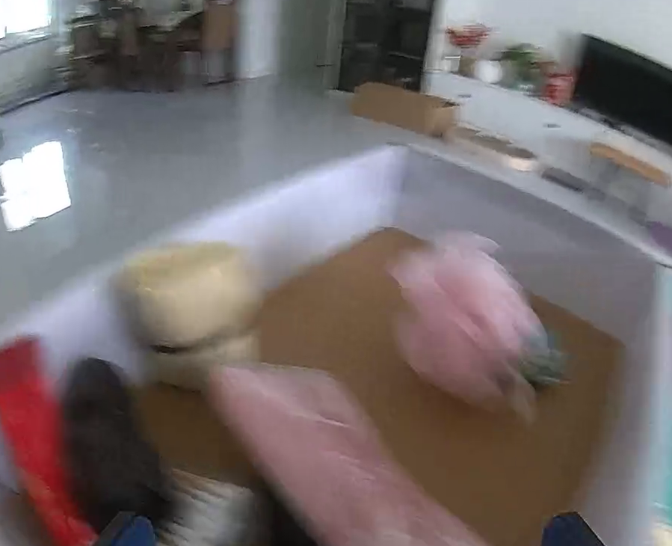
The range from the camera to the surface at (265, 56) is 13.0 ft.
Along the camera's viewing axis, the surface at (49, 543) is 0.6 ft out.
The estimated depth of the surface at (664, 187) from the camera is 7.4 ft.
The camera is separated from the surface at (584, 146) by 8.3 ft.
